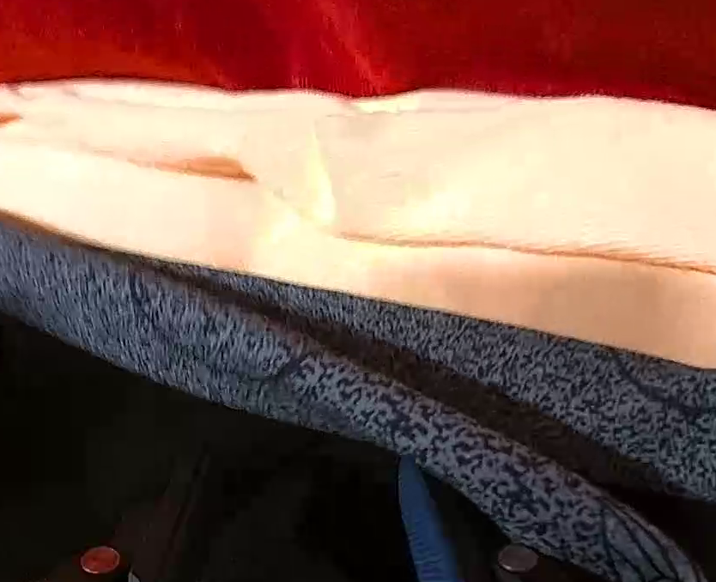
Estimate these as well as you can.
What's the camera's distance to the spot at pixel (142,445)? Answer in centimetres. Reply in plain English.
Seen from the camera, the spot at pixel (142,445) lies at a depth of 15.1 cm.
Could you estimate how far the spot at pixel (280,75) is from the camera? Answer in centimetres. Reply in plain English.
The spot at pixel (280,75) lies at roughly 17.7 cm from the camera.
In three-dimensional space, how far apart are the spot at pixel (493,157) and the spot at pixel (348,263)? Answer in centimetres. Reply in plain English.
The spot at pixel (493,157) and the spot at pixel (348,263) are 5.2 cm apart.
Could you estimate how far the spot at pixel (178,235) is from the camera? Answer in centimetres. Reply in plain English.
The distance from the camera to the spot at pixel (178,235) is 18.7 cm.
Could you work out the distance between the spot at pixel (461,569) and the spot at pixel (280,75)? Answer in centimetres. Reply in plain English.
The straight-line distance between the spot at pixel (461,569) and the spot at pixel (280,75) is 16.2 cm.
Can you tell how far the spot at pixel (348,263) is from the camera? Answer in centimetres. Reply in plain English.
Along the camera's viewing axis, the spot at pixel (348,263) is 15.5 cm out.
